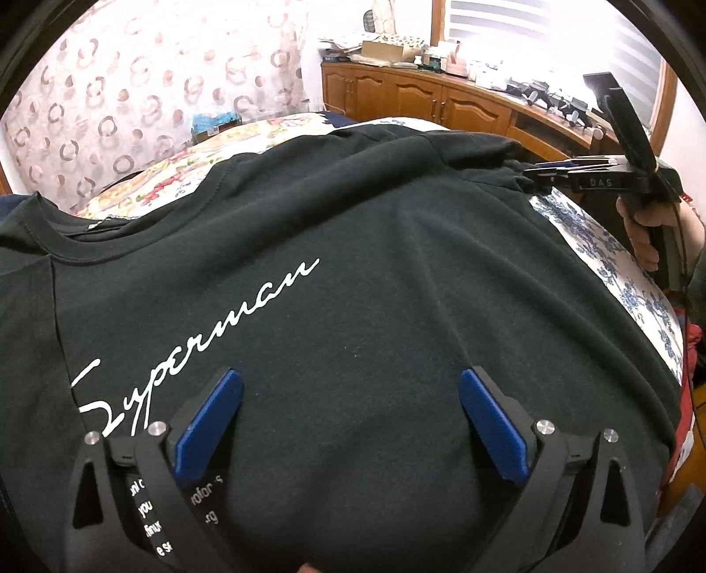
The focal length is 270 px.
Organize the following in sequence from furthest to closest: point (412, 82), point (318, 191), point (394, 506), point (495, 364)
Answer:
point (412, 82) → point (318, 191) → point (495, 364) → point (394, 506)

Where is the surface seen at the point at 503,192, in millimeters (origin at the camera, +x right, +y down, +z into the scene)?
(129, -85, 191)

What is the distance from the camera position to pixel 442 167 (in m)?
0.213

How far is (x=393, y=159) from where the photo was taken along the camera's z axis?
0.652 ft

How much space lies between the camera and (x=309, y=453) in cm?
9.6

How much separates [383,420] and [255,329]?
0.076 metres

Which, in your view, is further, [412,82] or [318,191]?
[412,82]

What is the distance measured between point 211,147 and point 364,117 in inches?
44.81

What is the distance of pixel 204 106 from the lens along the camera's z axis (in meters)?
1.330

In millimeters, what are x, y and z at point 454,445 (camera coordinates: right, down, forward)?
(44, 65, 95)

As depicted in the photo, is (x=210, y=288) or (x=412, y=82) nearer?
(x=210, y=288)

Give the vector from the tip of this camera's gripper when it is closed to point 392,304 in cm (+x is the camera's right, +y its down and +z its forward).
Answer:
(2.2, -2.9, 0.9)

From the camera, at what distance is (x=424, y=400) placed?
0.109 meters

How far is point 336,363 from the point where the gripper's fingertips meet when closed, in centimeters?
1.1

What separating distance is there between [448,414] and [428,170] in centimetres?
19.1

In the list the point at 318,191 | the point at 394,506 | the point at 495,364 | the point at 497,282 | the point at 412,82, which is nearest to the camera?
the point at 394,506

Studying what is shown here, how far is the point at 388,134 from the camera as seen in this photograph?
9.23 inches

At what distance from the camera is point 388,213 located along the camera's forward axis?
0.600 ft

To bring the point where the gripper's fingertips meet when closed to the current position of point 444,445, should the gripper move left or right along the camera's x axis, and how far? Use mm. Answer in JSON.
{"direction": "right", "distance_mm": 40}

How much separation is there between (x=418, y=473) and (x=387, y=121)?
0.378 meters

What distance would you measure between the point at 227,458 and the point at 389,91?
1793mm

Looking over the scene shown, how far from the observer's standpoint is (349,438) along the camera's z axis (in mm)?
100

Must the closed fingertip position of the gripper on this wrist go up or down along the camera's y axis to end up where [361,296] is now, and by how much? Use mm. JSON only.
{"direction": "up", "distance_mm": 33}

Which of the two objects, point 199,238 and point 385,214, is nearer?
point 199,238

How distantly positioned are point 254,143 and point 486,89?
110.8cm

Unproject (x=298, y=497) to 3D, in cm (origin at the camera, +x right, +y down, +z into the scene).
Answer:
(-2.0, 8.1, 8.4)

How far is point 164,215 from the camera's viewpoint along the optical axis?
17.1 cm
